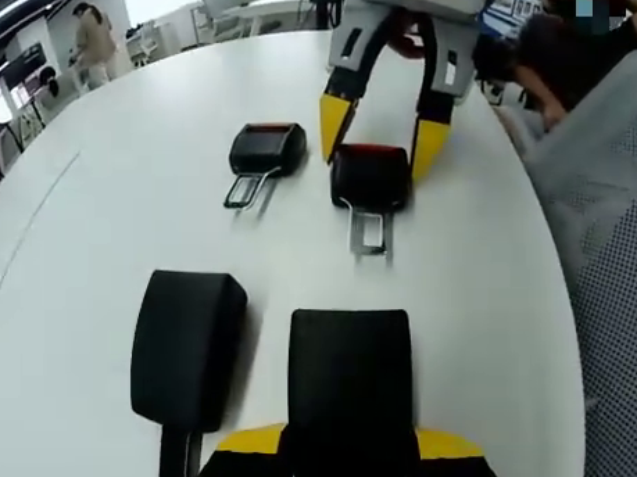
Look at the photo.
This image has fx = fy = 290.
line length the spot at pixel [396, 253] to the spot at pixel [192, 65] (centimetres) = 52.7
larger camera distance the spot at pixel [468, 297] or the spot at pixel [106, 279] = spot at pixel [106, 279]
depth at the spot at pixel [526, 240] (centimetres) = 17.7
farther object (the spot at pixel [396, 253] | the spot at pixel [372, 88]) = spot at pixel [372, 88]
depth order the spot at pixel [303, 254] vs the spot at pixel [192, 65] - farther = spot at pixel [192, 65]
